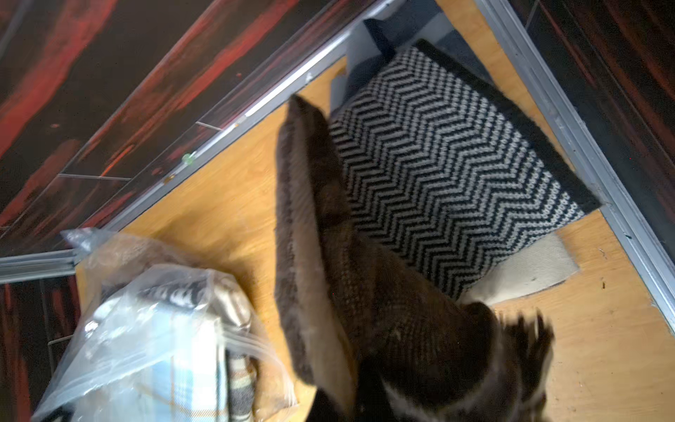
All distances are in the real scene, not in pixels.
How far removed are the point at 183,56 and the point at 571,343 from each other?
23.08 inches

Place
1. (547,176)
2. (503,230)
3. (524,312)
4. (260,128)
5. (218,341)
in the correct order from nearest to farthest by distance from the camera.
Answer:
(547,176) → (503,230) → (524,312) → (218,341) → (260,128)

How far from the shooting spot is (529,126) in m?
0.204

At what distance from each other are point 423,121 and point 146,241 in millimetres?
631

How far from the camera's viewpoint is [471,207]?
0.236 m

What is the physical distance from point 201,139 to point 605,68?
2.025 ft

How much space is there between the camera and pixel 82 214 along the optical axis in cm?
57.6

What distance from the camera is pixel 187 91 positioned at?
384mm

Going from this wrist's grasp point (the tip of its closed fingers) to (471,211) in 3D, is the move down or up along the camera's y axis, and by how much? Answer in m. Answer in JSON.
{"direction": "up", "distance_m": 0.049}

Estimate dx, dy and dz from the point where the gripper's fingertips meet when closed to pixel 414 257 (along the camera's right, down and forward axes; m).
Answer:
(0.081, -0.002, 0.161)

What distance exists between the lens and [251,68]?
1.294 ft

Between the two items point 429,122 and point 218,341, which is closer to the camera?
point 429,122

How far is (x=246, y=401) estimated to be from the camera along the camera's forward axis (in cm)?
38.7

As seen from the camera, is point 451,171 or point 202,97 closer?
point 451,171

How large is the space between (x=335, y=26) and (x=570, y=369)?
52.9 cm

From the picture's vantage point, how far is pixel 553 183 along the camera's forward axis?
19.9 centimetres

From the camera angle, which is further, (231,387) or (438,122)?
(231,387)

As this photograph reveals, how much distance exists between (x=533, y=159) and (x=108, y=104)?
53.9 cm

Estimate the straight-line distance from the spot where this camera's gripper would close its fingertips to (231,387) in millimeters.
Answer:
395

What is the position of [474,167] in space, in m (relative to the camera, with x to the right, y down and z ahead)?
(0.131, -0.038, 0.228)

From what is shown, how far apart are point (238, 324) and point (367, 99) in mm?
367

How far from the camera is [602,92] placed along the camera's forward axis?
0.824ft

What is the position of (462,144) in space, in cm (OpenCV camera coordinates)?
(12.0, -5.9, 22.8)

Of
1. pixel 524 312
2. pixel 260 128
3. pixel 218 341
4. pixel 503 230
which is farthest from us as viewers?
pixel 260 128

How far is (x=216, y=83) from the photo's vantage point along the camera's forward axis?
392mm

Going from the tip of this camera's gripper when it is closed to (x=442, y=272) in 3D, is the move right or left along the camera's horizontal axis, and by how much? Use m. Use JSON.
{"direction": "right", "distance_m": 0.110}

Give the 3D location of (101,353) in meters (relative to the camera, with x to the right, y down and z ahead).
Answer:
(-0.399, 0.225, 0.396)
